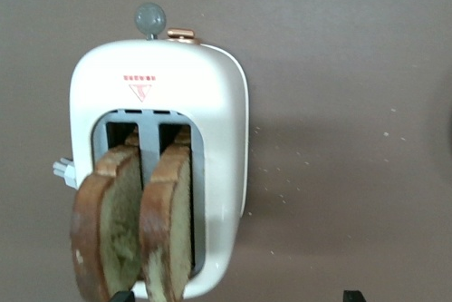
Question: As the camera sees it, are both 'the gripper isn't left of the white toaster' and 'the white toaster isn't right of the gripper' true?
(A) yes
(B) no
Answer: A

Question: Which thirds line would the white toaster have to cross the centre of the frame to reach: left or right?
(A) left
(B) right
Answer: B

